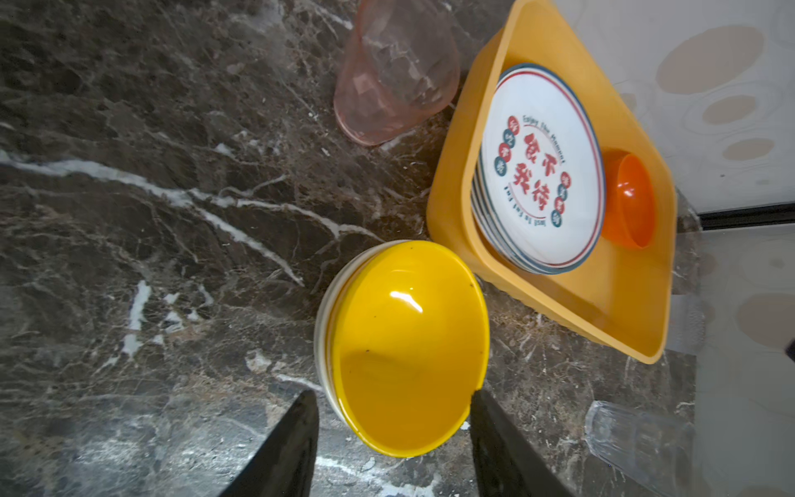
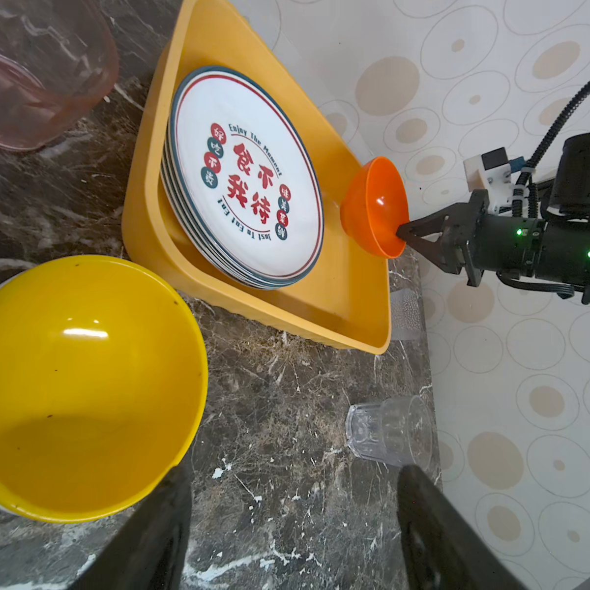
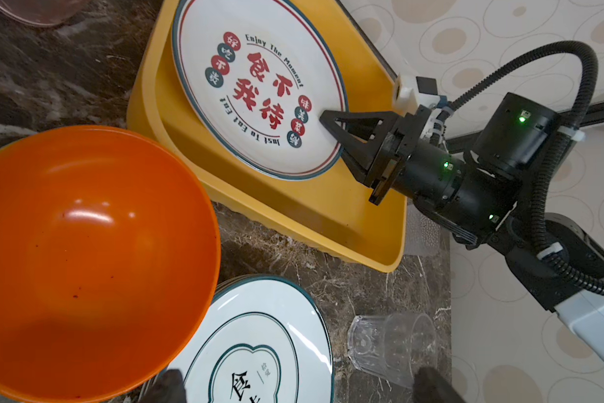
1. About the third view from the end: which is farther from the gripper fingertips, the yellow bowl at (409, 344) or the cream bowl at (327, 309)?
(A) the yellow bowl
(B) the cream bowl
A
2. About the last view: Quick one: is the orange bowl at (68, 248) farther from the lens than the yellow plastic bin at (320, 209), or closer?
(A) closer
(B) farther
A
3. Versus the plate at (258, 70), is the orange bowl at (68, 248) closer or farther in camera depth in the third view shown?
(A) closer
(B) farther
A
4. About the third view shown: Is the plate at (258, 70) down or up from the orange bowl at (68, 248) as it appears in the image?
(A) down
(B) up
B
